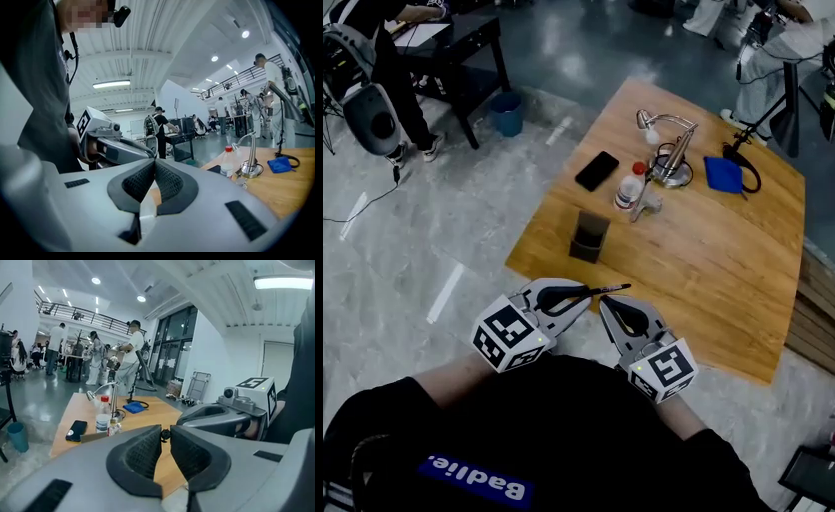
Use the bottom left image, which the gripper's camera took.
Q: Let me know the depth of the point at (166, 406). I need it in metres.
A: 1.09 m
Q: In terms of depth, which comes first from the camera: the pen at (165, 434) or the point at (199, 295)?
A: the pen at (165, 434)
Q: Tell me if the point at (209, 421) is beyond 0.23 m from the camera.
A: no
Q: For the log: distance between the point at (86, 362) and the pen at (165, 434) in metres?
A: 4.31 m
Q: Is the point at (234, 318) in excess of 1 m from the lens?
A: yes
